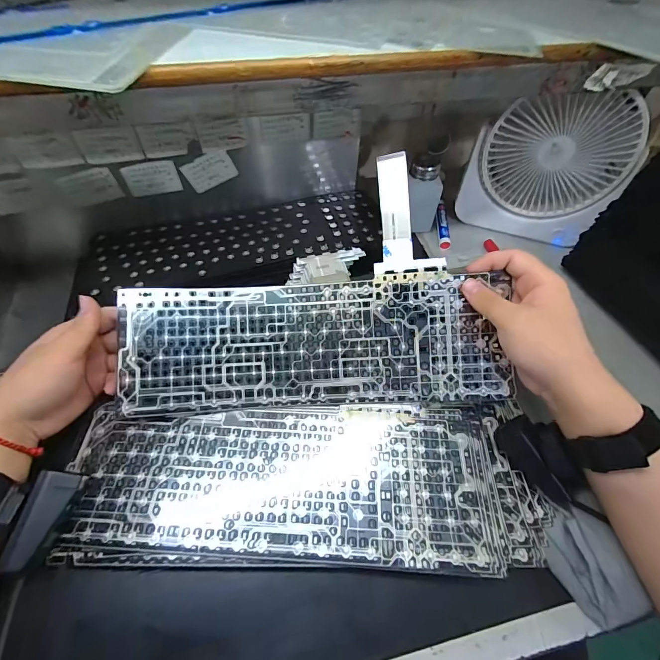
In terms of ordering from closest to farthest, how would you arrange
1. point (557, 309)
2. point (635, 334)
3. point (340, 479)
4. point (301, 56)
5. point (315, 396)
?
point (301, 56) < point (557, 309) < point (340, 479) < point (315, 396) < point (635, 334)

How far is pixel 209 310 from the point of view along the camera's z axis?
337mm

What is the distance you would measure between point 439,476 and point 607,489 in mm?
124

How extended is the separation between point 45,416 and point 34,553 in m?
0.103

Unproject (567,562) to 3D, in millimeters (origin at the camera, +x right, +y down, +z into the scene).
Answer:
(190, 186, 273)

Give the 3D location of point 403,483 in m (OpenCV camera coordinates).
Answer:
(0.064, 0.133, 0.297)

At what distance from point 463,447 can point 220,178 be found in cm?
42.2

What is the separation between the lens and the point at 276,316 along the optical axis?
0.340 metres

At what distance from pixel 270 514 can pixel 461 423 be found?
0.190 m

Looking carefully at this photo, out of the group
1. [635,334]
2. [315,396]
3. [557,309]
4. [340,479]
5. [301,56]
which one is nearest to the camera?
[301,56]

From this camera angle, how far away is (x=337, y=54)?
0.241 meters

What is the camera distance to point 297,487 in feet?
0.963

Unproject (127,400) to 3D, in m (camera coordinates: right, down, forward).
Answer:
(-0.185, 0.065, 0.313)

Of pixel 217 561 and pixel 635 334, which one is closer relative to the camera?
pixel 217 561

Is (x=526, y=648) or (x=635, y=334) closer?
(x=526, y=648)

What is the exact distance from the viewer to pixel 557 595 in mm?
269

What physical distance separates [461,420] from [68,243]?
1.957 ft

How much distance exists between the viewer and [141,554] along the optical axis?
0.267m

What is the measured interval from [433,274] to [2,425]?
14.80 inches

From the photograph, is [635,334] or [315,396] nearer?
[315,396]

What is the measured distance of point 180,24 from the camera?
0.270 m

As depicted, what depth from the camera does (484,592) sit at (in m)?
0.276

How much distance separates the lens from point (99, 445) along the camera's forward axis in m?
0.319
